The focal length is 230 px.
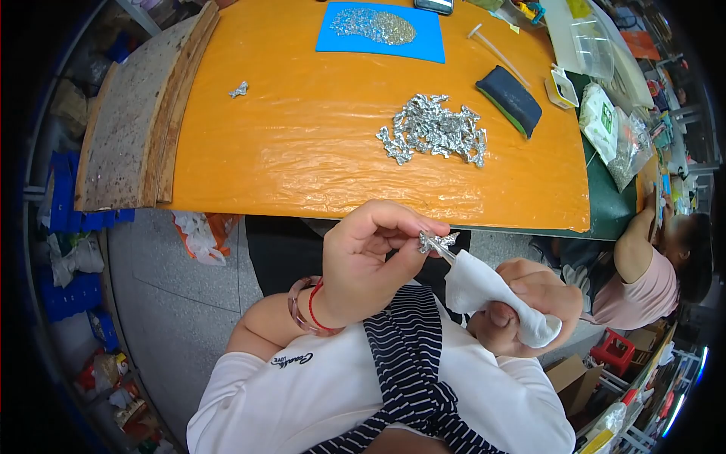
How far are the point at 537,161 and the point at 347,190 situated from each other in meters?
0.30

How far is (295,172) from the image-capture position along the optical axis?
277mm

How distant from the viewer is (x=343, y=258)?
0.15 meters

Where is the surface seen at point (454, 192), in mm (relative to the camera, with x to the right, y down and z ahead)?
(106, -41, 293)

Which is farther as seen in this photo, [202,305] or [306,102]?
[202,305]

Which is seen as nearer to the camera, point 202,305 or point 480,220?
point 480,220

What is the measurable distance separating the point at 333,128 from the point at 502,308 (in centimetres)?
27.3

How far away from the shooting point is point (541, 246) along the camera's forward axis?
1.03m

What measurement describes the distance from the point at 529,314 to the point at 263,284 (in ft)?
1.64

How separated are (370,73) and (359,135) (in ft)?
0.34

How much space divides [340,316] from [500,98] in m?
0.35

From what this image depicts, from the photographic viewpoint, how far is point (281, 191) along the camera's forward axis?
0.28 meters

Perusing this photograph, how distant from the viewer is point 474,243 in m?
1.08

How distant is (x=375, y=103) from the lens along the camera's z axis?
0.28m

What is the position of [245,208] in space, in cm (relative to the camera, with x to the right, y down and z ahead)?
(-16.7, -2.0, 27.0)

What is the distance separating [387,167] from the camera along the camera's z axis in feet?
0.94

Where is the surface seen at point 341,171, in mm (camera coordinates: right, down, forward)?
(-40, -64, 281)

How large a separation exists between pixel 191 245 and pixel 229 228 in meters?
0.17

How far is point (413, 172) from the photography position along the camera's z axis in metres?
0.29

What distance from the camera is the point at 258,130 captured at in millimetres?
270
